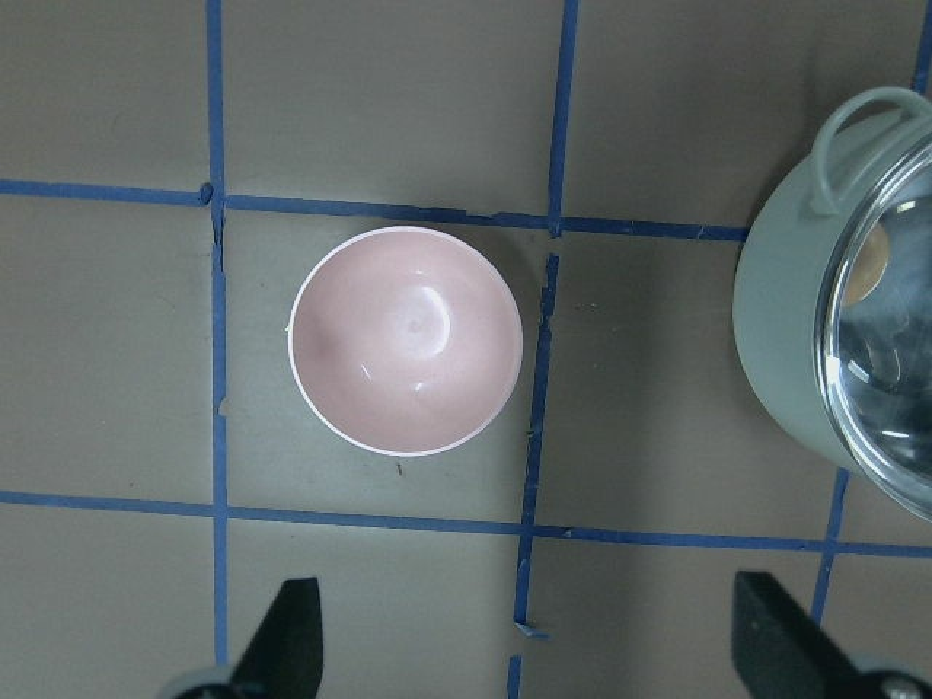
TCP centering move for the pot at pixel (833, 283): Right 178 mm and up 71 mm
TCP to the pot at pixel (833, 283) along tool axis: 206 mm
